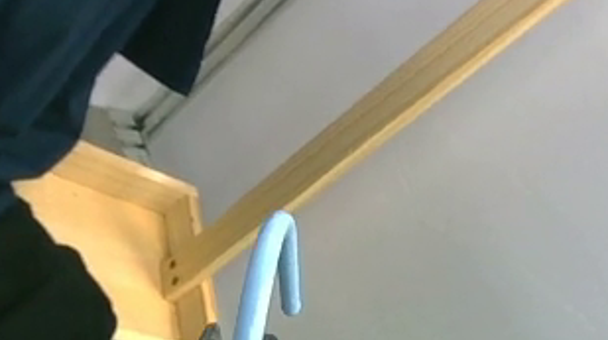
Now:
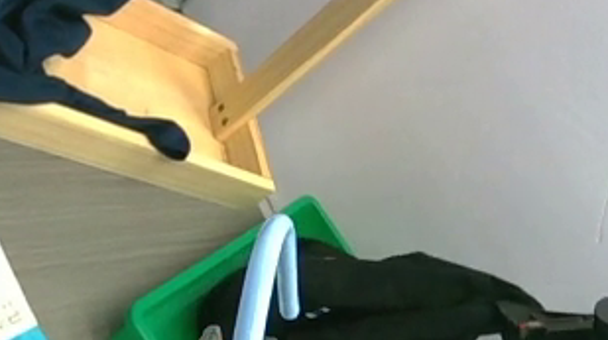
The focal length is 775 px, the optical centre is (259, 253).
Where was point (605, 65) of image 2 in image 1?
[601, 242]
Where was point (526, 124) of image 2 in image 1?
[512, 301]
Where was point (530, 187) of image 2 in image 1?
out of view
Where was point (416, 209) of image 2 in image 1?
out of view
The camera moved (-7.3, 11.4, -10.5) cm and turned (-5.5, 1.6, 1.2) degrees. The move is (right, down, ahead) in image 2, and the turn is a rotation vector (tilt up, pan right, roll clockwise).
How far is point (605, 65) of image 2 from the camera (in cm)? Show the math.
Match in image 1: (601, 242)
Lens distortion: small
With the camera's turn undone = (601, 242) rotated by (5.5, -1.6, -1.2) degrees = (576, 161)
Parallax in y = 161 - 65 = 96 px
Pixels from centre = 161 - 253 = -92 px
Depth = (focal length * move down - pixels from centre * move ahead) / parallax = (775 * 11.4 - (-92) * (-10.5)) / 96 = (8835 - 966) / 96 = 7869 / 96 = 82.0 cm
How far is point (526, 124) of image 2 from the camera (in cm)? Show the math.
Match in image 1: (512, 301)
Lens distortion: small
With the camera's turn undone = (512, 301) rotated by (5.5, -1.6, -1.2) degrees = (488, 221)
Parallax in y = 221 - 124 = 97 px
Pixels from centre = 221 - 253 = -32 px
Depth = (focal length * move down - pixels from centre * move ahead) / parallax = (775 * 11.4 - (-32) * (-10.5)) / 97 = (8835 - 336) / 97 = 8499 / 97 = 87.6 cm
